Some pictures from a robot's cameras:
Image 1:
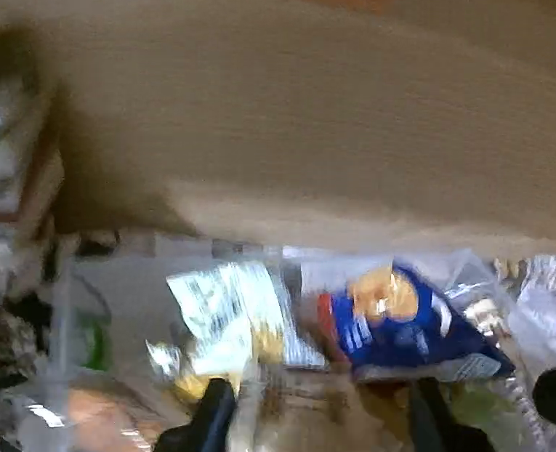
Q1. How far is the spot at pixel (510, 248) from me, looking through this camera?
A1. 397mm

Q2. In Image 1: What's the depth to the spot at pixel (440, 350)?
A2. 188mm

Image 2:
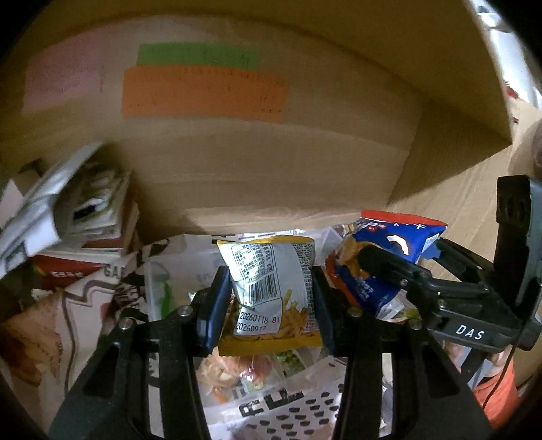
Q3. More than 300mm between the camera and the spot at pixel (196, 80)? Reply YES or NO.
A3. NO

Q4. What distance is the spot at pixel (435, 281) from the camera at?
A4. 92mm

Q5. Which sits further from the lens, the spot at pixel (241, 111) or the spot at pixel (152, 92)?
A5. the spot at pixel (241, 111)

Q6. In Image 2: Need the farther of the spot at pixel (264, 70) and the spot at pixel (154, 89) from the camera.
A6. the spot at pixel (264, 70)

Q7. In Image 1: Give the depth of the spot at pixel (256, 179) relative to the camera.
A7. 313mm

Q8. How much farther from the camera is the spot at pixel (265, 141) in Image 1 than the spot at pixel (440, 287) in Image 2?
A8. 208mm

